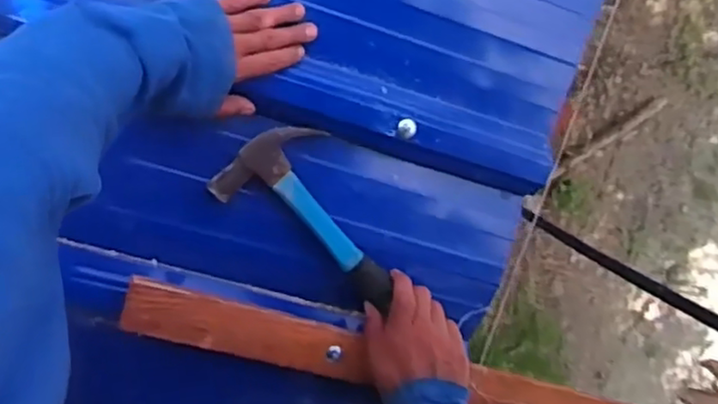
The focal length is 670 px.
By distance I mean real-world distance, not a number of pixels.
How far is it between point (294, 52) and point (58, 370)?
0.409 m

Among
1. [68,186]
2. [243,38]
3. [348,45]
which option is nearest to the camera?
[68,186]

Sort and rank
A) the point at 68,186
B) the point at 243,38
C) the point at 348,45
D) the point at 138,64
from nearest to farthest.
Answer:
1. the point at 68,186
2. the point at 138,64
3. the point at 243,38
4. the point at 348,45

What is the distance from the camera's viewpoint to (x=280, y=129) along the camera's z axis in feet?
2.110

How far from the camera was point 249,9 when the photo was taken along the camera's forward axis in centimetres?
60.9

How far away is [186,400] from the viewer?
2.452 ft

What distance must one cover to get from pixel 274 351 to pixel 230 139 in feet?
0.733

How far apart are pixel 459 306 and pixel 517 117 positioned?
0.220 metres

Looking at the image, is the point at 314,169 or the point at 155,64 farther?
the point at 314,169

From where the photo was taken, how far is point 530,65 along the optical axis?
78.0cm

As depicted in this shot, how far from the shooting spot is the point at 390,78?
692 millimetres

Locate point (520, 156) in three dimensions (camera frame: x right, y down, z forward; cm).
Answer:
(16.8, -5.1, 74.7)

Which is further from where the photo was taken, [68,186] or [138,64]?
[138,64]

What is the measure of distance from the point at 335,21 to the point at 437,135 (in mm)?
158

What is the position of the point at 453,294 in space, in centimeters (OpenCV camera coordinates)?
(10.3, 10.3, 78.7)

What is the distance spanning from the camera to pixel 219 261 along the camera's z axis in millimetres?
689

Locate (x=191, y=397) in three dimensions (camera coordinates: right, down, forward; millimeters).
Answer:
(-190, 221, 748)

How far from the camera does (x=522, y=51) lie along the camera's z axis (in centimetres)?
77.7

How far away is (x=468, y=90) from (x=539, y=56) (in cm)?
11.0

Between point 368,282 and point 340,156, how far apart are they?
0.448 ft

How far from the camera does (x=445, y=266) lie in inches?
30.74

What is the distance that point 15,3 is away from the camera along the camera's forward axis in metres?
0.550

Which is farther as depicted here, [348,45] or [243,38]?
[348,45]
